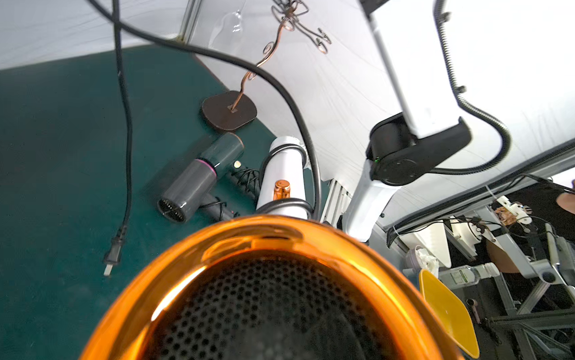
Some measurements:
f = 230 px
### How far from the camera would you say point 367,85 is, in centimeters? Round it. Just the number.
67

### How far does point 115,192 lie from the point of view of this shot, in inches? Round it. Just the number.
16

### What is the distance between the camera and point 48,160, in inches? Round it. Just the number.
14

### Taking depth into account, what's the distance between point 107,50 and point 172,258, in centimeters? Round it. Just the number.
72

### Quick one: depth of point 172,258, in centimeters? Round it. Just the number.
7

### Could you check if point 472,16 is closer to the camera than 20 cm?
no

